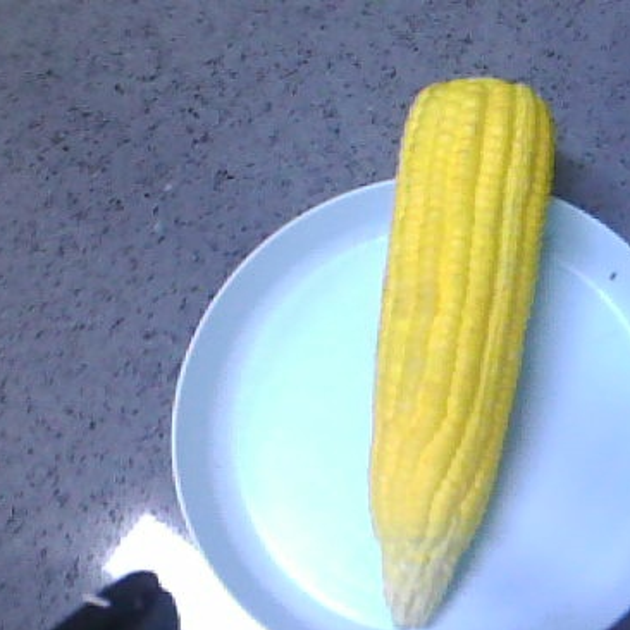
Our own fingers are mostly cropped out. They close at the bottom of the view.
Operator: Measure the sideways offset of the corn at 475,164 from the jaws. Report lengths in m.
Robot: 0.006 m to the right.
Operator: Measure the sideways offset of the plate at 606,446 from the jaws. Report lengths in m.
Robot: 0.054 m to the right.
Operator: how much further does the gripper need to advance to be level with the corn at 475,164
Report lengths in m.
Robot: About 0.182 m.
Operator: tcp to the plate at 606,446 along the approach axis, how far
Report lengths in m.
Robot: About 0.178 m.
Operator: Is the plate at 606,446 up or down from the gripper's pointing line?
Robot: Down.
